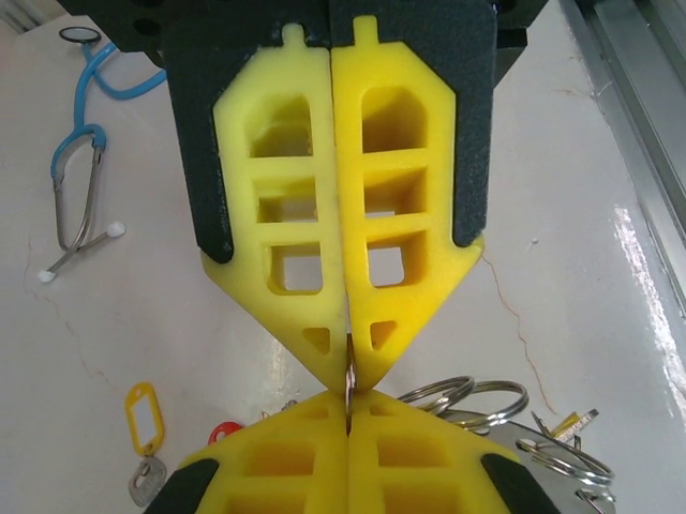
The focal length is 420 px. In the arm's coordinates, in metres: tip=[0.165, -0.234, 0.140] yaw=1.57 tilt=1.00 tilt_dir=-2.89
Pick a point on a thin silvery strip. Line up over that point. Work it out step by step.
Thin silvery strip: pixel (348, 376)
Spot straight below the gripper: (350, 413)
Offset right in the picture ≈ 0.006 m
Offset up in the picture ≈ 0.004 m
Picture right, in the arm's axes = (cos(yaw), sin(yaw)) = (cos(1.57), sin(1.57)) = (0.001, 1.000)
Picture up, in the arm's axes = (-sin(yaw), cos(yaw)) = (-1.000, 0.001)
Move = offset right × picture right + offset up × picture up = 0.006 × (0.001, 1.000) + 0.004 × (-1.000, 0.001) = (-0.004, 0.006) m
New position = tip + move = (0.165, -0.234) + (-0.004, 0.006) = (0.161, -0.228) m
Length of the move = √((-0.004)² + 0.006²) = 0.007 m
Lined up before the move (within 0.02 m)? 0.007 < 0.02, so yes
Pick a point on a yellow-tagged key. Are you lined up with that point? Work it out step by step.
Yellow-tagged key: pixel (144, 435)
Spot straight below the gripper: (350, 413)
Offset right in the picture ≈ -0.184 m
Offset up in the picture ≈ 0.014 m (as if seen from straight overhead; perspective puts the point's pixel below the landing spot)
Picture right, in the arm's axes = (cos(yaw), sin(yaw)) = (cos(1.57), sin(1.57)) = (0.001, 1.000)
Picture up, in the arm's axes = (-sin(yaw), cos(yaw)) = (-1.000, 0.001)
Move = offset right × picture right + offset up × picture up = -0.184 × (0.001, 1.000) + 0.014 × (-1.000, 0.001) = (-0.014, -0.184) m
New position = tip + move = (0.165, -0.234) + (-0.014, -0.184) = (0.151, -0.418) m
Length of the move = √((-0.014)² + (-0.184)²) = 0.185 m
Lined up (within 0.02 m)? 0.185 ≥ 0.02, so no
